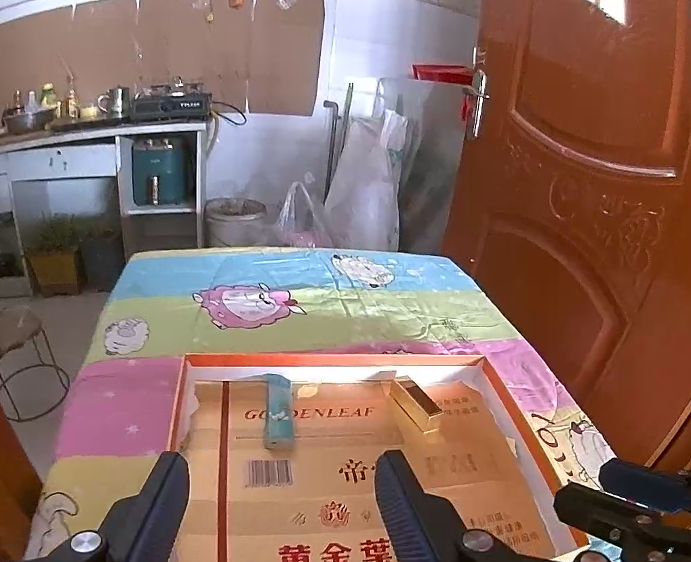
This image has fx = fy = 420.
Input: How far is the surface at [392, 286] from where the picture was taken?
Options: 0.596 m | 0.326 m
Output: 0.596 m
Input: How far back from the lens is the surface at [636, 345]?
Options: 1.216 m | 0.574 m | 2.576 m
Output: 0.574 m
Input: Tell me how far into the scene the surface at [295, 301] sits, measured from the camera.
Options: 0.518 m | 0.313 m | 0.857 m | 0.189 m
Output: 0.518 m
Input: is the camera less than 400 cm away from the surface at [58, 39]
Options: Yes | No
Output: Yes
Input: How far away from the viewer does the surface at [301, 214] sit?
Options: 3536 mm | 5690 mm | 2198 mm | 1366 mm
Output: 1366 mm
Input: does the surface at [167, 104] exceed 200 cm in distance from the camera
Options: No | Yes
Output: No
